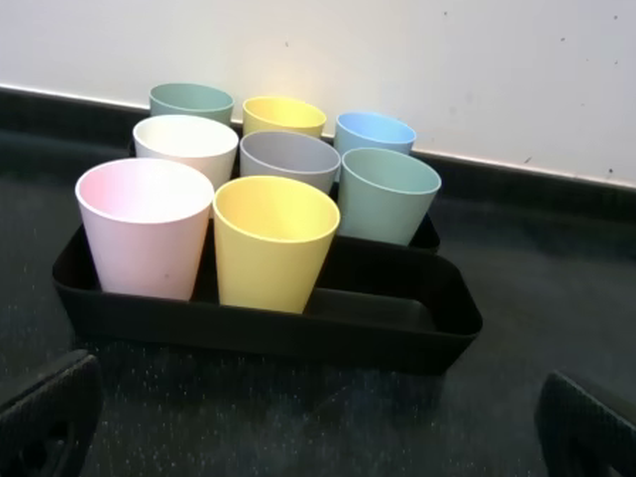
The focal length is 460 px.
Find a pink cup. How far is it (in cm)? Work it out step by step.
Pixel: (145, 198)
Edges: (133, 294), (148, 159)
Span in the image = √((148 − 133)² + (294 − 159)²) = 136 px
Real span ≈ 8.5 cm
Depth = focal length × real span / span in the image = 460 × 8.5 / 136 = 28.8 cm
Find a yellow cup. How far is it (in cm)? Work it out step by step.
Pixel: (274, 215)
Edges: (265, 309), (280, 178)
Span in the image = √((280 − 265)² + (309 − 178)²) = 132 px
Real span ≈ 8.5 cm
Depth = focal length × real span / span in the image = 460 × 8.5 / 132 = 29.6 cm
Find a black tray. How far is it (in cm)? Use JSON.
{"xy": [410, 331], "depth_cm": 27.1}
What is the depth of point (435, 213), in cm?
49.5
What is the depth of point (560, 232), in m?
0.510
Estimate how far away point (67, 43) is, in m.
0.445
